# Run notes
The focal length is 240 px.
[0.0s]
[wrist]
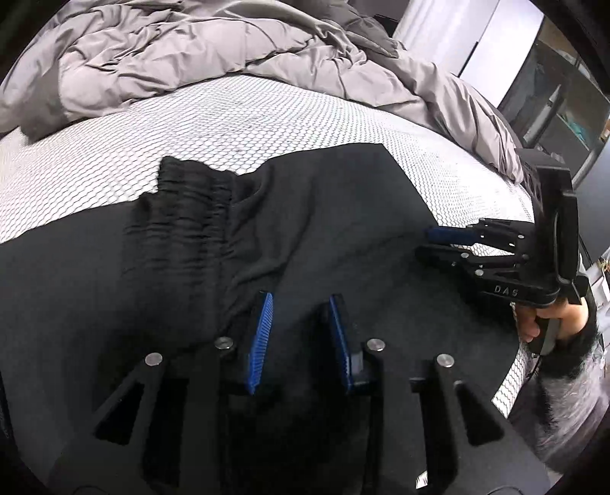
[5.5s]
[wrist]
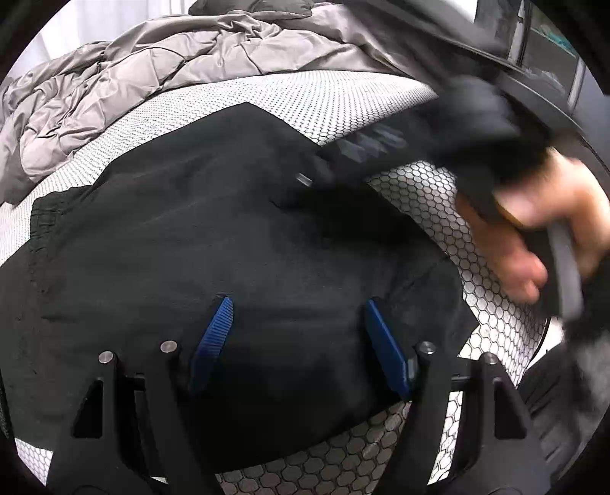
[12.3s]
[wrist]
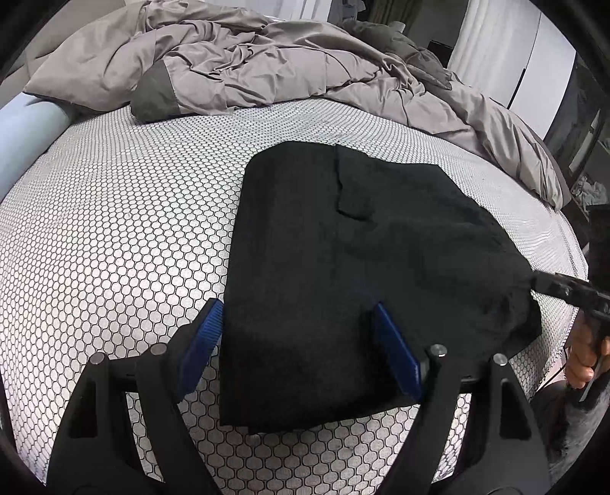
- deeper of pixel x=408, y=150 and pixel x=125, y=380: Pixel x=408, y=150.
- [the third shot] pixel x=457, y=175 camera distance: 40.9cm.
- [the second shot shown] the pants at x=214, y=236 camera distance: 14.5cm.
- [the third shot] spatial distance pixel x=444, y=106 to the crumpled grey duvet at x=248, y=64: 58.2cm.
